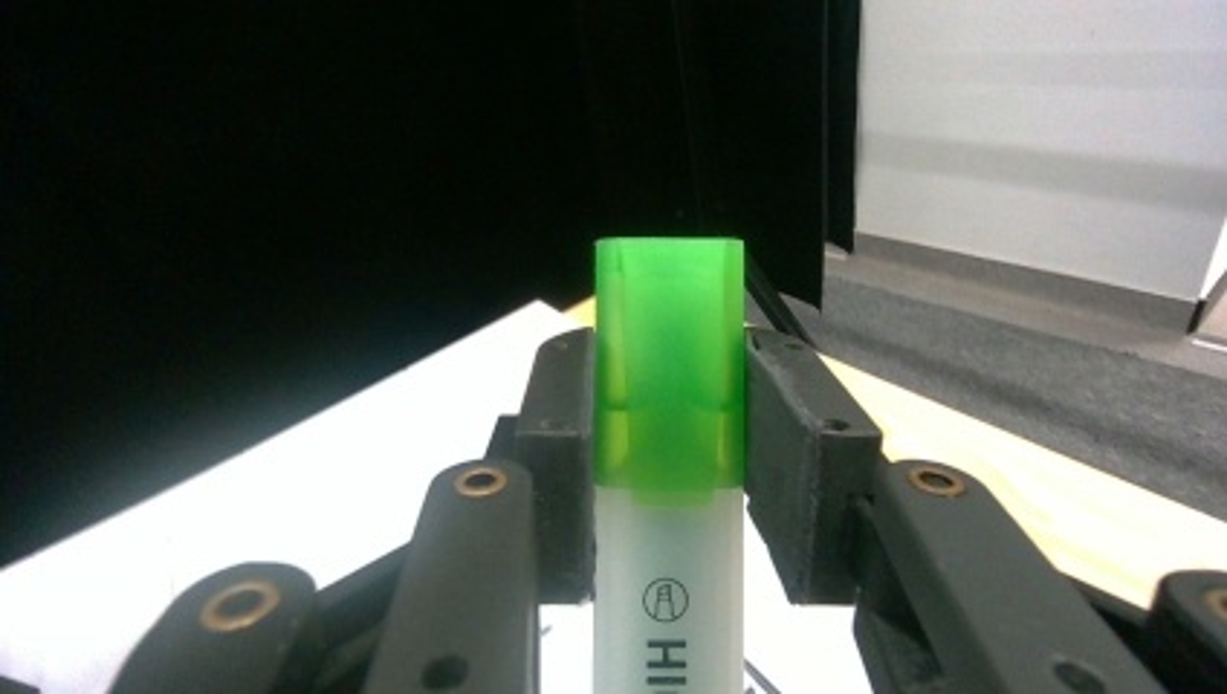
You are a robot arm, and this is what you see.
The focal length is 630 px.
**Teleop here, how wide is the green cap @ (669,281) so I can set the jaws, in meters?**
Side to side, the width of the green cap @ (669,281) is about 0.022 meters.

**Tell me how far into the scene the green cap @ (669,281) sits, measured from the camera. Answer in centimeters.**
The depth of the green cap @ (669,281) is 9.4 centimeters.

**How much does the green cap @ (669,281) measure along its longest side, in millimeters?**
The span of the green cap @ (669,281) along its longest direction is 38 millimeters.

